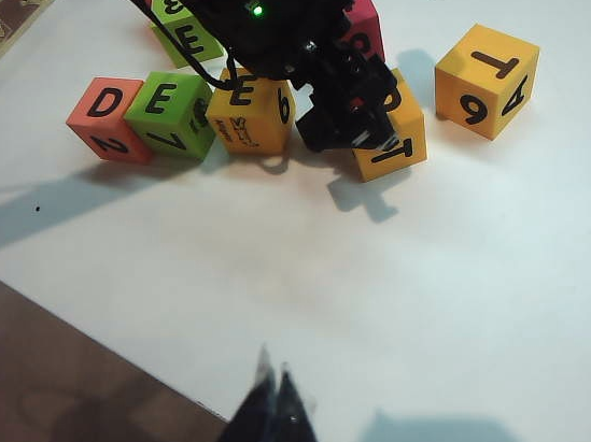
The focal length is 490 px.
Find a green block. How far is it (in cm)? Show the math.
Position in the image: (166, 115)
Opposite edges: (165, 154), (177, 73)
Size in pixels = sqrt((177 - 165)**2 + (154 - 73)**2) = 82 px
Physical size ~ 6.8 cm
Depth = focal length * physical size / size in pixels = 490 * 6.8 / 82 = 40.6 cm
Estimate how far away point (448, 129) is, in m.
0.374
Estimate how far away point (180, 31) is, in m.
0.449
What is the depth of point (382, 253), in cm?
33.1
